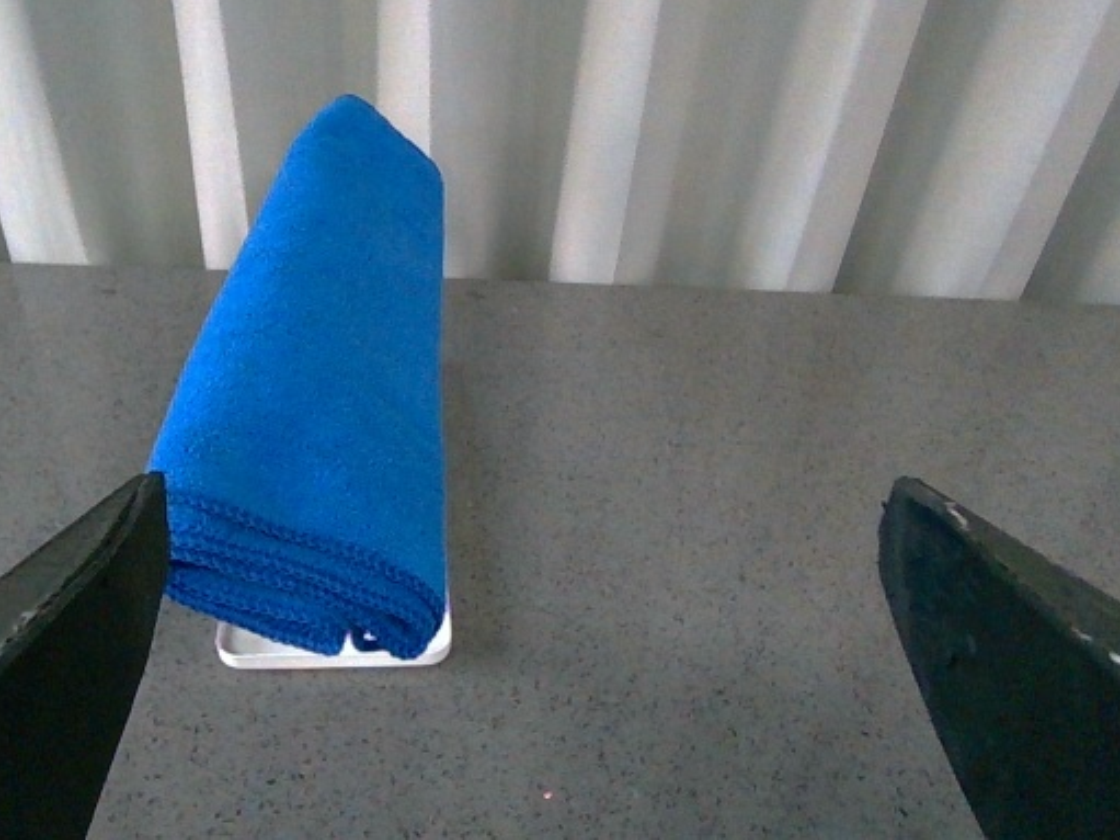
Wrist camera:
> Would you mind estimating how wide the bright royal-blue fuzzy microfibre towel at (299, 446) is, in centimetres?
roughly 9.8 centimetres
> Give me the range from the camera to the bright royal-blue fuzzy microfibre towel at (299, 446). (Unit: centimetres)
roughly 27.8 centimetres
